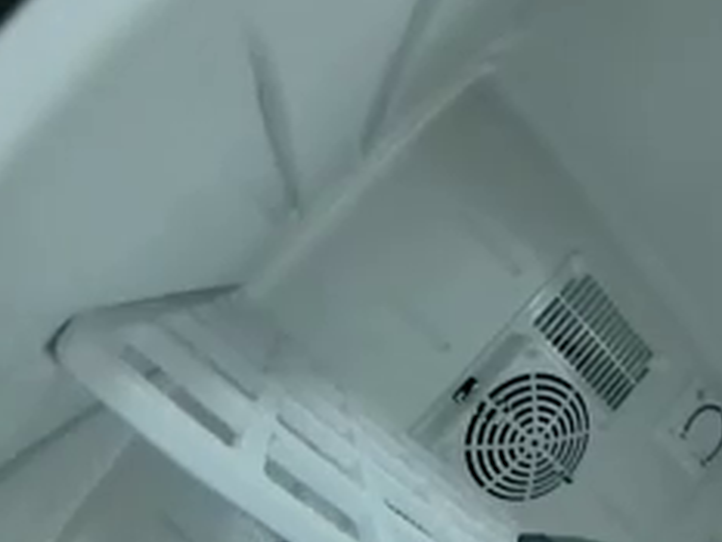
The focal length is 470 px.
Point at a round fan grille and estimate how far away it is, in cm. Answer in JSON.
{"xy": [525, 444], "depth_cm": 26.4}
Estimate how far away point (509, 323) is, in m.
0.263
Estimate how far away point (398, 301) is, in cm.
24.5
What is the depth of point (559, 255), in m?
0.265
